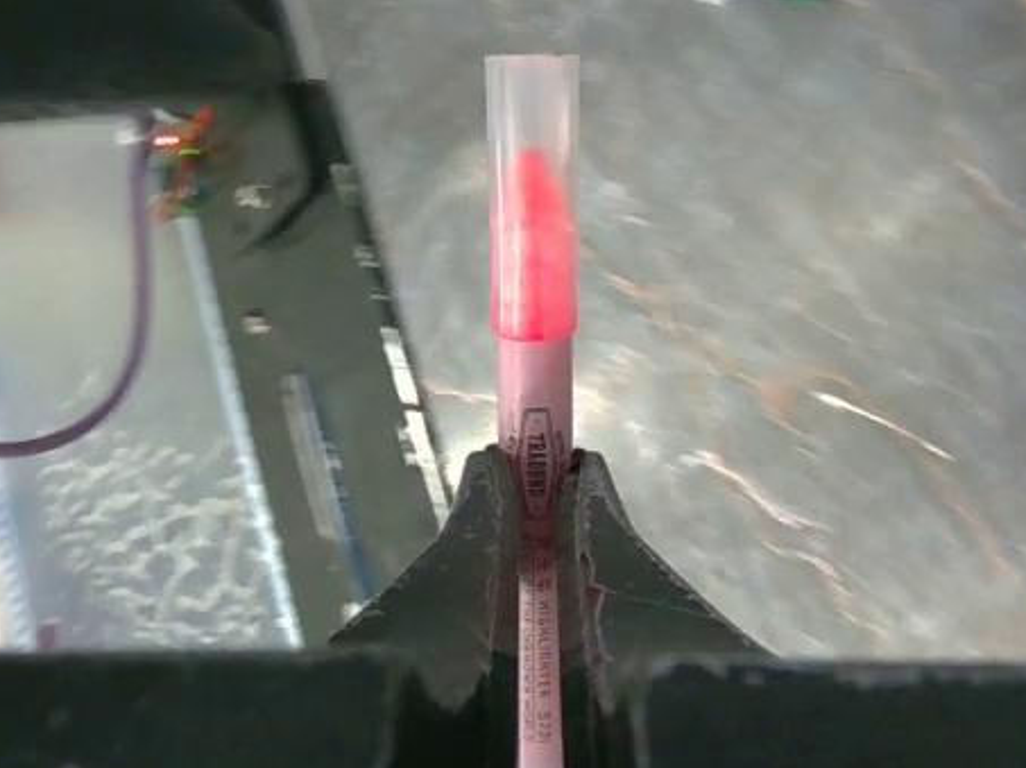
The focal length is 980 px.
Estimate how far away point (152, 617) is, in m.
0.516
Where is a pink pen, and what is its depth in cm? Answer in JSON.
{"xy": [531, 80], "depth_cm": 12.8}
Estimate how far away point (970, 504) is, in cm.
21.7
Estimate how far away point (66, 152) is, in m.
0.565
